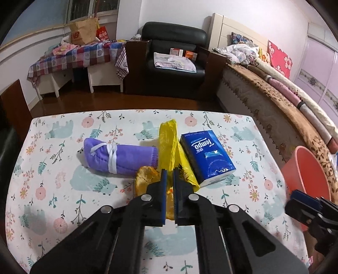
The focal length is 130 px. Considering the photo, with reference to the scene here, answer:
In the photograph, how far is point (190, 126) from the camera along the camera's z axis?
229 millimetres

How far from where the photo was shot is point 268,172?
18.0cm

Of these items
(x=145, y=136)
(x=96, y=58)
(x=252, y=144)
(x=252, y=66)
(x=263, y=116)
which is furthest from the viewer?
(x=252, y=66)

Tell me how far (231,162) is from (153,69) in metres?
1.03

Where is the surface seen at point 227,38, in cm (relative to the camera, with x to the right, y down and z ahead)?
(77.2, -133.5, 120.3)

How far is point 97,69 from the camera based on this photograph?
0.99 m

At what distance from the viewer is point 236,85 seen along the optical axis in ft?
2.98

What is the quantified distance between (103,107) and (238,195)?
3.816ft

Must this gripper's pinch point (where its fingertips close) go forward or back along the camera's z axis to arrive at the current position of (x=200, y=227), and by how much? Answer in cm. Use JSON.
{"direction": "back", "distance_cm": 7.8}

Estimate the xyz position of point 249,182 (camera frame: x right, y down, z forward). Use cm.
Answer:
(12.4, 6.8, 16.6)

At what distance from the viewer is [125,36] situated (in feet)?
3.84

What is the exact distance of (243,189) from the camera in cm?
15.8

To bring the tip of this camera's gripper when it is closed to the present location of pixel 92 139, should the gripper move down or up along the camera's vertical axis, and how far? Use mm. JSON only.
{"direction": "up", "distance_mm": 35}

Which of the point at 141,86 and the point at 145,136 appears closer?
the point at 145,136

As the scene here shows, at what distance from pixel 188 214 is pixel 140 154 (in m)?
0.09

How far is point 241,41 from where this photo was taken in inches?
44.47

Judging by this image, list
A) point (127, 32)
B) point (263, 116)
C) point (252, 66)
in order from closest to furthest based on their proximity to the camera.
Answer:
point (263, 116) < point (252, 66) < point (127, 32)

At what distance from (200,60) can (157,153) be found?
1352mm

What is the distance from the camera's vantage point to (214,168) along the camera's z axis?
146mm

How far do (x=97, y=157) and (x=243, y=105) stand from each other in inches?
39.38

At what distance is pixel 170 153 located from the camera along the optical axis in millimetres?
142

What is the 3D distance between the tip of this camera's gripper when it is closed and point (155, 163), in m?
0.02

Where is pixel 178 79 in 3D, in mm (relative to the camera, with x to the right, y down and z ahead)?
(80, -527, 1060)

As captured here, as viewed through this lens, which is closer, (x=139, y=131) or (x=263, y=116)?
(x=139, y=131)

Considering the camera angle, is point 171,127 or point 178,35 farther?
point 178,35

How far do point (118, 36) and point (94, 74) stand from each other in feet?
2.21

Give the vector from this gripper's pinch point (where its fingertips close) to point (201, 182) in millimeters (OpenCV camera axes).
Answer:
(37, 15, 11)
